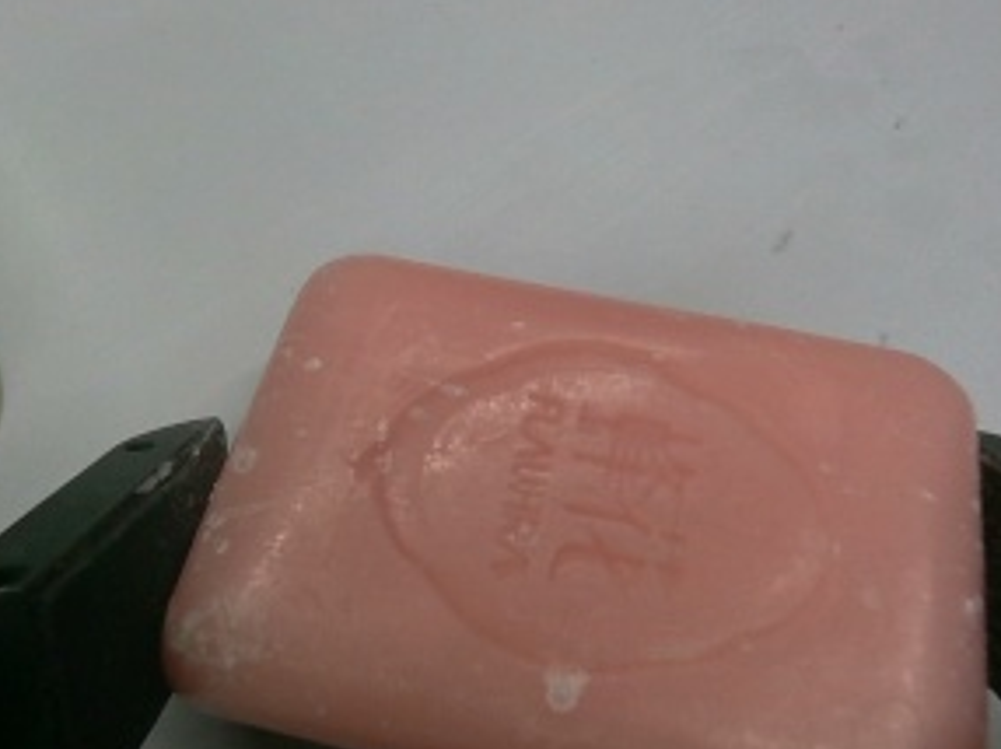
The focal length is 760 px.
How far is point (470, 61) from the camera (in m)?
0.142
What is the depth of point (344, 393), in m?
0.073
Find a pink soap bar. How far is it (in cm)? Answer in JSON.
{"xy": [582, 575], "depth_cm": 6.5}
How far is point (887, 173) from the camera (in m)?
0.129
